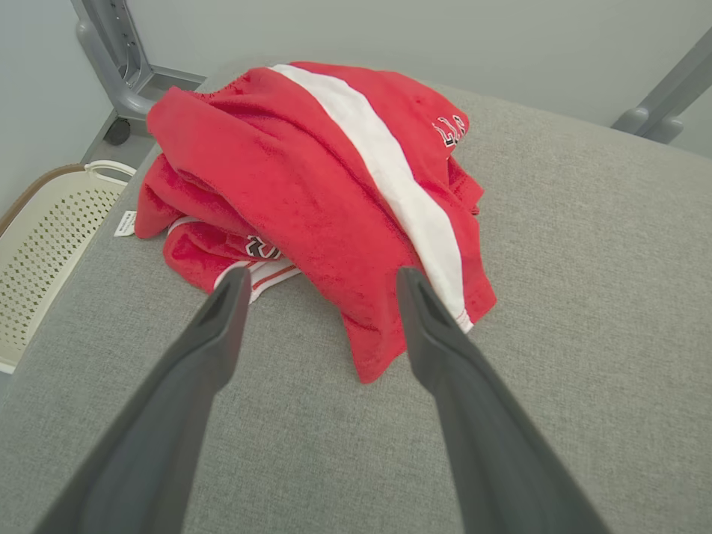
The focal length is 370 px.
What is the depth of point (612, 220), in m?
0.304
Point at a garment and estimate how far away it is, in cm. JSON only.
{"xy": [307, 180], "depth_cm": 20.1}
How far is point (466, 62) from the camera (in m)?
0.626
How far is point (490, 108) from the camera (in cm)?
38.2
